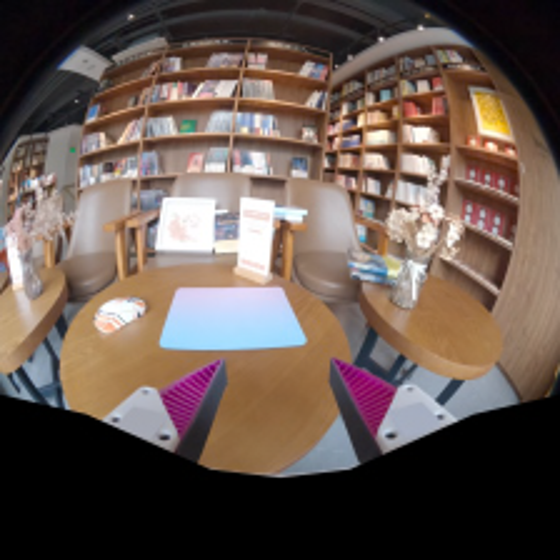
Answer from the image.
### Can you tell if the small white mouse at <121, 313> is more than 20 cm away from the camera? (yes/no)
yes

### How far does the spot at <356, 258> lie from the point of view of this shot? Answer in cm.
~70.1 cm

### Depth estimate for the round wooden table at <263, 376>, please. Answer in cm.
~29.8 cm

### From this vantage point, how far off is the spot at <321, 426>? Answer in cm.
~22.7 cm

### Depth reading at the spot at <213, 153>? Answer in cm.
~161.3 cm

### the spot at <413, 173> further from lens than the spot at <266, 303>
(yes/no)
yes

